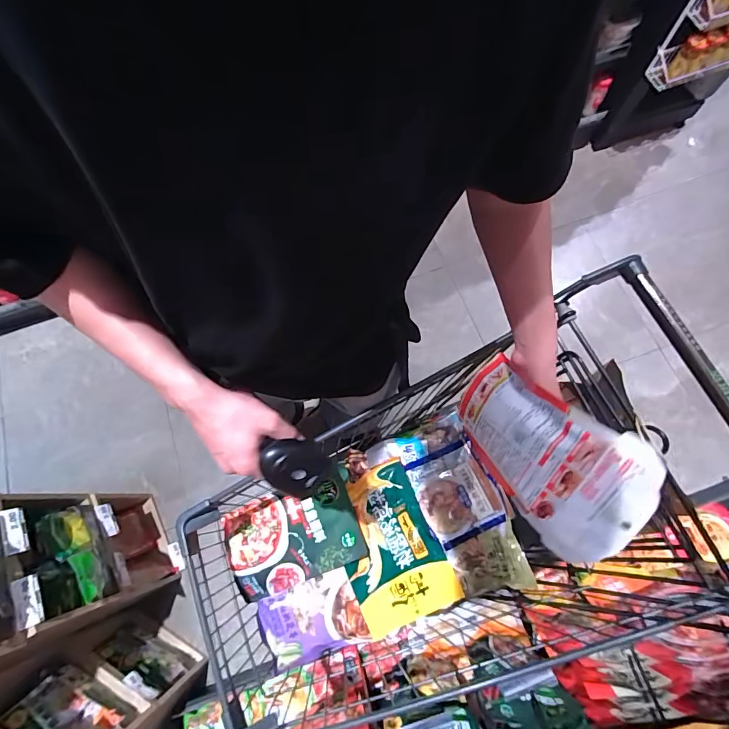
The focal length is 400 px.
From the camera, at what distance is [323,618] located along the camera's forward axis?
76.4cm

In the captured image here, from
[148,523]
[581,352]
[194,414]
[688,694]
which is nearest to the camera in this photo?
[194,414]

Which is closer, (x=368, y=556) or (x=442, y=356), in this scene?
(x=368, y=556)

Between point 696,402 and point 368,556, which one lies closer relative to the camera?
point 368,556

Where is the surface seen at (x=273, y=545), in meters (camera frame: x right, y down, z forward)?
(-0.175, 0.348, 0.776)

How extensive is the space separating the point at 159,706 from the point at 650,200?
7.731 ft

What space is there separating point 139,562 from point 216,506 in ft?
2.71

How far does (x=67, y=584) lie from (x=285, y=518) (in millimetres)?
598

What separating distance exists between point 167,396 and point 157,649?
114.0cm

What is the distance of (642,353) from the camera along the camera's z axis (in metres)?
1.46

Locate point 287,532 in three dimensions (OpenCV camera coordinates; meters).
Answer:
(-0.149, 0.328, 0.788)

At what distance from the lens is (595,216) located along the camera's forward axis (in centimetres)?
167.6

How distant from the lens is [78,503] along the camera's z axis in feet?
3.46

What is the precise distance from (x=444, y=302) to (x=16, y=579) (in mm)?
1461

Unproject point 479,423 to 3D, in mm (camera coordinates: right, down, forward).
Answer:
(162, 83, 569)

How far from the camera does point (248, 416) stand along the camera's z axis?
1.437ft

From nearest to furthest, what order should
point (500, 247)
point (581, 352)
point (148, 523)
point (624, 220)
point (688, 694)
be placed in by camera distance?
point (500, 247), point (581, 352), point (688, 694), point (148, 523), point (624, 220)

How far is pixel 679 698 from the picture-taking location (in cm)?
73.8

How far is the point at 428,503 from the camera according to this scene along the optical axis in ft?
2.70

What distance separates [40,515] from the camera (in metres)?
0.93

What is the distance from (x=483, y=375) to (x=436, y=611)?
0.50 meters

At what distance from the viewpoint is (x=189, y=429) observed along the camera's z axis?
1.41m
